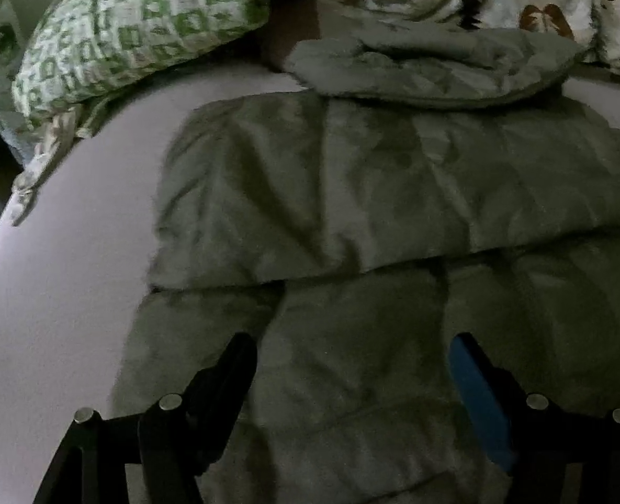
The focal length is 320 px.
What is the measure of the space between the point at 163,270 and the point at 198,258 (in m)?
0.032

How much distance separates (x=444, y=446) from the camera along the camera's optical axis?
11.8 centimetres

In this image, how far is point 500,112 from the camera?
22.3 centimetres

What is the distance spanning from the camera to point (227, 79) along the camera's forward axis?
431 millimetres

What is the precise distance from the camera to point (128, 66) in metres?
0.369

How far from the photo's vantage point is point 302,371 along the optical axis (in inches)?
5.88

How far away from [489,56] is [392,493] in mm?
325

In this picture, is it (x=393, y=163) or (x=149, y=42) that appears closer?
(x=393, y=163)

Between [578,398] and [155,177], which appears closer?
[578,398]

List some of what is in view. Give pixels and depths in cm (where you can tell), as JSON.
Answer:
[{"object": "grey-green quilted jacket", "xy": [394, 187], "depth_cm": 18.3}, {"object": "pale bed sheet", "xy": [59, 292]}, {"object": "green-and-white patterned pillow", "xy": [143, 30], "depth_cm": 32.0}]

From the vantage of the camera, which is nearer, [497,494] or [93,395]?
[497,494]

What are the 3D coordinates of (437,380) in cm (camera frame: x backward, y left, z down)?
(-13.8, -6.0, 6.3)

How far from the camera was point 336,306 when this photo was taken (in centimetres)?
16.7

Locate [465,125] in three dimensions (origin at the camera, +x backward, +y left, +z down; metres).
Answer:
(-0.216, -0.119, -0.100)

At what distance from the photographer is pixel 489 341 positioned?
0.145 metres

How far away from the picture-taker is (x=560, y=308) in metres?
0.146

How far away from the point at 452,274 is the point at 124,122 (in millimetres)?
488

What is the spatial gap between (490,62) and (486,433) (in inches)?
11.24
